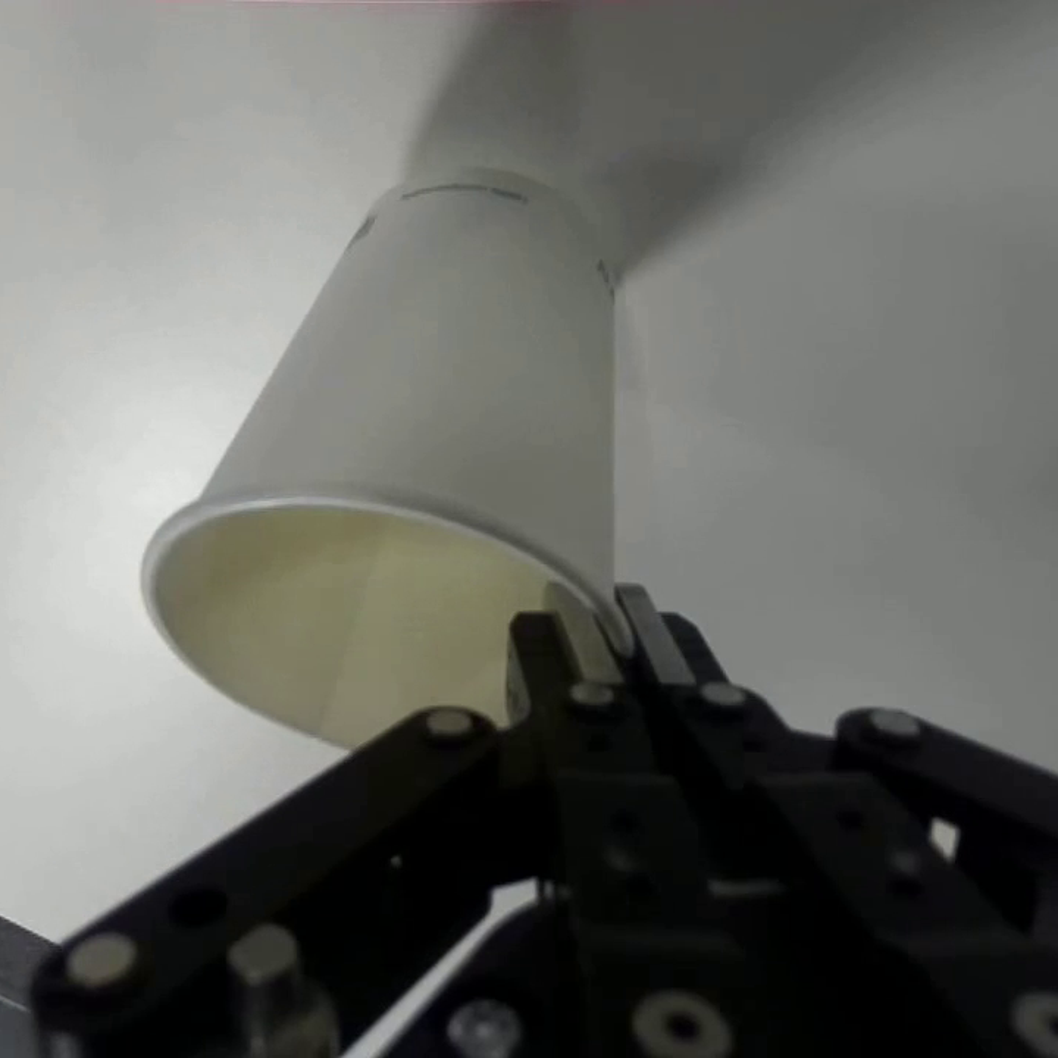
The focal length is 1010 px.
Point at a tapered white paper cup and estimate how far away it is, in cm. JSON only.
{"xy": [397, 482], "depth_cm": 14.2}
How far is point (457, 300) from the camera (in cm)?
17.4
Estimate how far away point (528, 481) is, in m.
0.150
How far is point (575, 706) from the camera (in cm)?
12.0
